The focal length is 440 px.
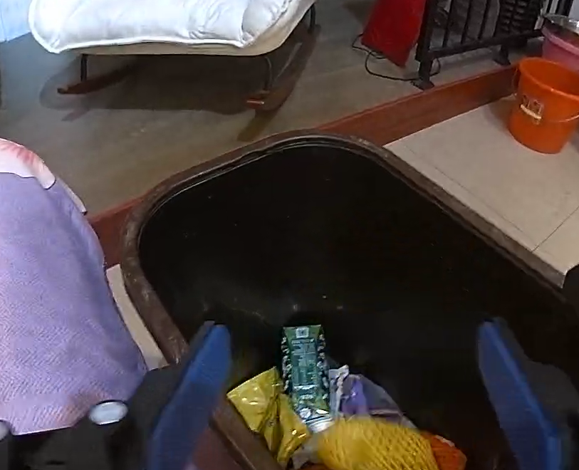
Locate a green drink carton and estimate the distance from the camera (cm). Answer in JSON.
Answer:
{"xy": [306, 367], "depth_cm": 43.4}

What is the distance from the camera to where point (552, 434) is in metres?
0.06

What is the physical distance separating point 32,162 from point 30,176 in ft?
0.08

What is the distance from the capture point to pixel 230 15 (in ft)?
2.91

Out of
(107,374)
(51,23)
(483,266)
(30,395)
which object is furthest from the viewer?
(51,23)

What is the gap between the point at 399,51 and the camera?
138.0 cm

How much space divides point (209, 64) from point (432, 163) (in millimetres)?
806

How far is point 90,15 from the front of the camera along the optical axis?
3.019ft

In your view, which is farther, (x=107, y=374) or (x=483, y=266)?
(x=483, y=266)

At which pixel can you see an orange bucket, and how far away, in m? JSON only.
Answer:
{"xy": [552, 104], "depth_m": 1.150}

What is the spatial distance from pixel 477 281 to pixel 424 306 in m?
0.07

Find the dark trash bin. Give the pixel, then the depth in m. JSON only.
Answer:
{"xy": [281, 154], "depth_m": 0.323}

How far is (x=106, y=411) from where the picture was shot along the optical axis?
76 millimetres

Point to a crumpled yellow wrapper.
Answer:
(267,406)

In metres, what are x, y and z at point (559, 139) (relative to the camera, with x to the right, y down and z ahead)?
(0.899, -0.319, 1.243)

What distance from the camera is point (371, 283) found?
0.39 metres

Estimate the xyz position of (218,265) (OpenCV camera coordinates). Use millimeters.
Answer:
(-57, 24, 349)

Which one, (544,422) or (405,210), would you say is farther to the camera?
(405,210)

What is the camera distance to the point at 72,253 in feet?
0.77

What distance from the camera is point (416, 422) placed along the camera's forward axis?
427mm

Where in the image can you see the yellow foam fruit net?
(388, 467)

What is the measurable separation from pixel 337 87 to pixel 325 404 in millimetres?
1084
